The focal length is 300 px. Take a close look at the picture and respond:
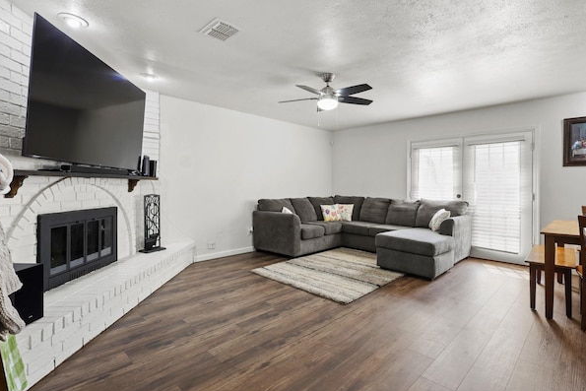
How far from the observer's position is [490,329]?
246 centimetres

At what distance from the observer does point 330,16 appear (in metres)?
2.22

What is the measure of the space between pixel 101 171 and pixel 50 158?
79 cm

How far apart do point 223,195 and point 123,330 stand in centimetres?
275

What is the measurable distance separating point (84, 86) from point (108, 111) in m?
0.38

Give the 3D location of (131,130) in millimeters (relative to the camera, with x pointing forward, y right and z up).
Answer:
(3136, -1729, 697)

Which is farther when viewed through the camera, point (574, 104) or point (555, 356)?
point (574, 104)

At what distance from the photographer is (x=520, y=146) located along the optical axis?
4515mm

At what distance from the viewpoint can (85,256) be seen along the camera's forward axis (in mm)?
2748

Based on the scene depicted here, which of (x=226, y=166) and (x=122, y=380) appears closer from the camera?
(x=122, y=380)

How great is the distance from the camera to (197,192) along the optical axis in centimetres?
455

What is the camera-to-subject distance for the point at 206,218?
15.3ft

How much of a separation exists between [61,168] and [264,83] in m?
2.32

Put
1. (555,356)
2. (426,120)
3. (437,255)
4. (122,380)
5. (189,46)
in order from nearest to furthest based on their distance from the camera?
(122,380), (555,356), (189,46), (437,255), (426,120)

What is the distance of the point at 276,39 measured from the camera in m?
2.57

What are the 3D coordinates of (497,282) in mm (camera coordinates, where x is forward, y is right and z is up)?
(3678, 2481, -1049)

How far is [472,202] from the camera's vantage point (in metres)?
4.97

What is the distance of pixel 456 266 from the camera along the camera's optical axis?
14.5ft

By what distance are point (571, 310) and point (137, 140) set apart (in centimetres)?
458

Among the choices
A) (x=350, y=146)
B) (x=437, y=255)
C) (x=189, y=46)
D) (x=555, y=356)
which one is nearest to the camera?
(x=555, y=356)

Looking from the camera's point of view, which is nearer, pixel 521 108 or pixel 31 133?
pixel 31 133

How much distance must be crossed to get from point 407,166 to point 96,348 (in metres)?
5.37

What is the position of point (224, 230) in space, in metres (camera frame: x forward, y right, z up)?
(4.89, -1.14, -0.58)
